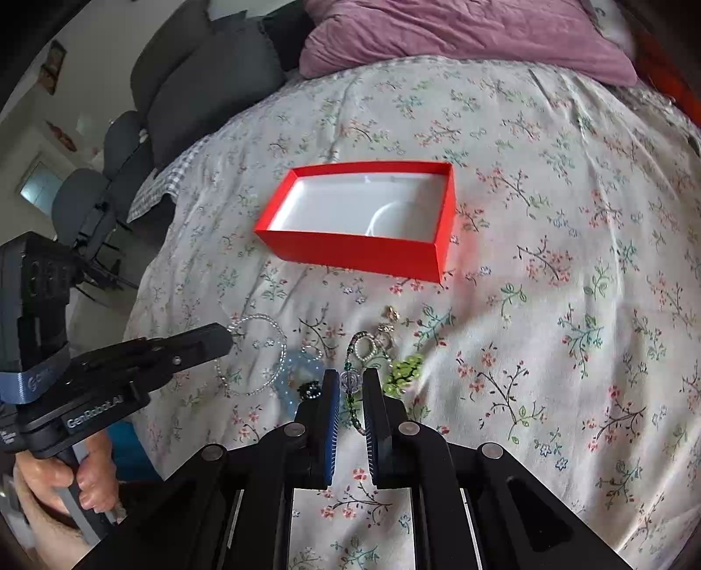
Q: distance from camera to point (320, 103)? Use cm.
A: About 37.0 cm from the camera.
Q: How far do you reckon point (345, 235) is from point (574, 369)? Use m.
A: That's roughly 0.206 m.
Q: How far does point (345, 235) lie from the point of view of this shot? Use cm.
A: About 20.3 cm from the camera.
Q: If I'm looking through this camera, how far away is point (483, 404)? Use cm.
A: Point (483, 404) sits about 16.8 cm away.
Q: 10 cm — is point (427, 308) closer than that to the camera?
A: nope
